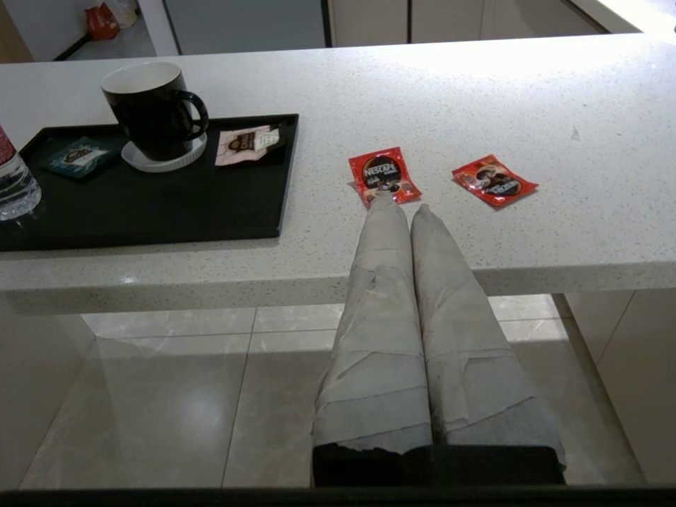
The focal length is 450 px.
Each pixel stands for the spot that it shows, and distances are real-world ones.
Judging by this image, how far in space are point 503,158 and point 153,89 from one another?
0.41 meters

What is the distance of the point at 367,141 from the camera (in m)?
0.60

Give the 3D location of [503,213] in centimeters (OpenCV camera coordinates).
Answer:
(17.5, -4.3, 46.5)

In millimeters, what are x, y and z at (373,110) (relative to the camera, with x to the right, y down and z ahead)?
(54, -209, 659)

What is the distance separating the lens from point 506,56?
0.77 metres

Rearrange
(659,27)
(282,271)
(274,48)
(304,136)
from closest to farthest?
(282,271)
(304,136)
(659,27)
(274,48)

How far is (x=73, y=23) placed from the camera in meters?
3.60

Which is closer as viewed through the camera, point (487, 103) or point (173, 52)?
point (487, 103)

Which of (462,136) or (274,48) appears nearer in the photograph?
(462,136)

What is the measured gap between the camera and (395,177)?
0.52 m

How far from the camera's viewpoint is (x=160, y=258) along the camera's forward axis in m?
0.46

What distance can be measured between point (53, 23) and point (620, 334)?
4.04 metres

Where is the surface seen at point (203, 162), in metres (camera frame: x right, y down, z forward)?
(-0.166, -0.115, 0.582)

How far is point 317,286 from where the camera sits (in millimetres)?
429

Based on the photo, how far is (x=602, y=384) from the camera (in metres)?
1.21

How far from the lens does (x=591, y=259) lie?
40.6 cm

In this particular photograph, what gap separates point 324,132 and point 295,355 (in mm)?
898

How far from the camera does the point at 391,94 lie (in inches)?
27.30

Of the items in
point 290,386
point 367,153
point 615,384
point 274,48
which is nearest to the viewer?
point 367,153

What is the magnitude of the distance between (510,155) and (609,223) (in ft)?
0.49

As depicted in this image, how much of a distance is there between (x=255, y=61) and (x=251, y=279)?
55.5 cm

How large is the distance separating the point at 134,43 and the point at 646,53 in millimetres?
3905

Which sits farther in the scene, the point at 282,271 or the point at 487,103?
the point at 487,103
